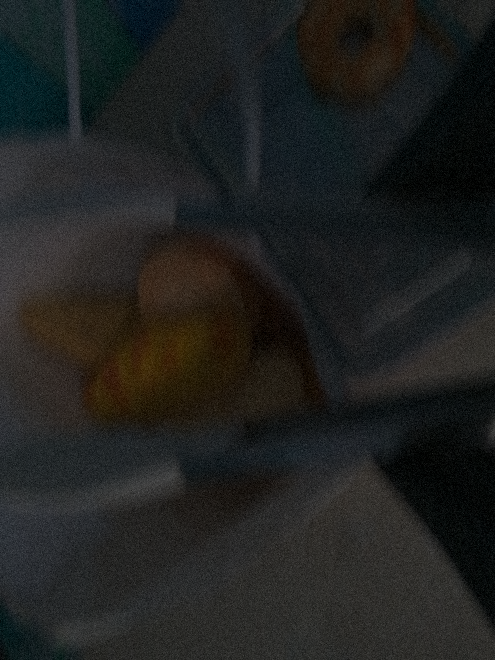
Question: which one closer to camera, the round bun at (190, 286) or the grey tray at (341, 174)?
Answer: round bun

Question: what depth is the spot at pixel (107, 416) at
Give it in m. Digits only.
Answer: 0.254

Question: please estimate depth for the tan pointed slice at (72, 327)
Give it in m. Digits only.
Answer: 0.279

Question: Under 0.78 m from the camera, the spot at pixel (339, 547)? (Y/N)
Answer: Y

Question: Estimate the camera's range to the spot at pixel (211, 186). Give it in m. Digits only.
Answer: 0.419

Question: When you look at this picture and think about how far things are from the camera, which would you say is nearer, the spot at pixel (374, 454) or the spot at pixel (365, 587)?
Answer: spot at pixel (374, 454)

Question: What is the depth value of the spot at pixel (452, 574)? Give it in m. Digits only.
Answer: 0.323

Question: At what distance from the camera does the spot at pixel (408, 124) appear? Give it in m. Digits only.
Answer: 0.362

